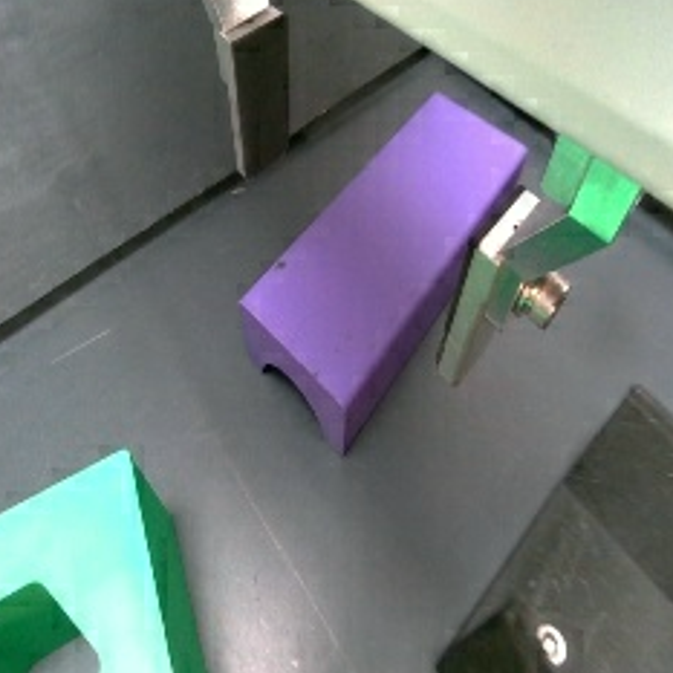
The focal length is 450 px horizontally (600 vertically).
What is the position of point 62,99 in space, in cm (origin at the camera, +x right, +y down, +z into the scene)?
(-13.5, -8.7, 21.5)

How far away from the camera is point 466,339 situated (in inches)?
5.21

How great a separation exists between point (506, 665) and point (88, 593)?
0.370 feet

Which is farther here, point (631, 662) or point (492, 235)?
point (631, 662)

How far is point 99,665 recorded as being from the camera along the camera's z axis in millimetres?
158

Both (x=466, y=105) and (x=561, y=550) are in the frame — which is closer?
(x=561, y=550)

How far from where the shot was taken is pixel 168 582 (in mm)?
143

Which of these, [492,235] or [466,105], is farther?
[466,105]

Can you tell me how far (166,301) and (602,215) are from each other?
0.20 meters

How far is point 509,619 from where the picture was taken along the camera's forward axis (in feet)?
0.34

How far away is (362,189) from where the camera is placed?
219 mm

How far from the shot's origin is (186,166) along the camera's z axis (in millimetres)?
248

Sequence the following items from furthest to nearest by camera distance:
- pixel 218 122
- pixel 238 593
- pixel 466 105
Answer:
pixel 466 105 > pixel 218 122 > pixel 238 593

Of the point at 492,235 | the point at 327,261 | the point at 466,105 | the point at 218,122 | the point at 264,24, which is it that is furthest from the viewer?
the point at 466,105

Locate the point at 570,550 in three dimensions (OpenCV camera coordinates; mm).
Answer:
(90, 62, 177)

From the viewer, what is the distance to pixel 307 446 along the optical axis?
19.9 cm

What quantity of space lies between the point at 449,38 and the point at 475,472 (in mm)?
155

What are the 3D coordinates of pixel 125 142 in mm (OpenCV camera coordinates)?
(-110, -76, 231)

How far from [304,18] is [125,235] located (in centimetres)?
14.6

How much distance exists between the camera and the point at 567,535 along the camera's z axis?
0.18 meters

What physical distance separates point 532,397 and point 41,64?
0.26m

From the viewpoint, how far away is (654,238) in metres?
0.26

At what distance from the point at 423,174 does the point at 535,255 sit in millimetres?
126
